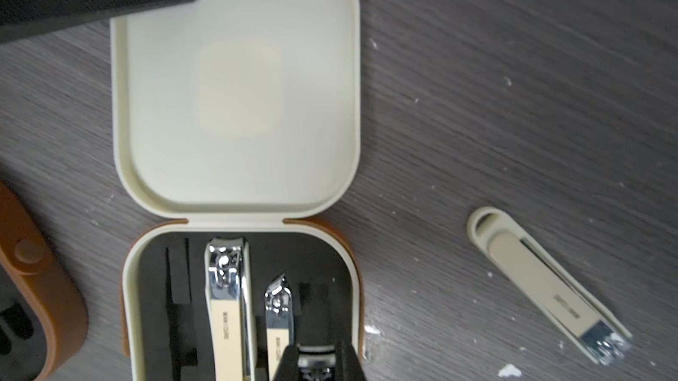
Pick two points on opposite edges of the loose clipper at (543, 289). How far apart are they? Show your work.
Real size ~ 1.9 cm
Endpoints: (532, 301), (564, 268)
Size in the image = sqrt((564 - 532)**2 + (301 - 268)**2) = 46 px
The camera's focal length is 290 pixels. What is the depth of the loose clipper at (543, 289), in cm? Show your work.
Distance = focal length * real size / size in the image = 290 * 1.9 / 46 = 12.0 cm
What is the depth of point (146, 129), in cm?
13.4
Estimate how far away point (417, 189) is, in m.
0.134
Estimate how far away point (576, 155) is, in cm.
12.9
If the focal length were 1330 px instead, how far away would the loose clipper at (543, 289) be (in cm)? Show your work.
Distance = focal length * real size / size in the image = 1330 * 1.9 / 46 = 54.9 cm
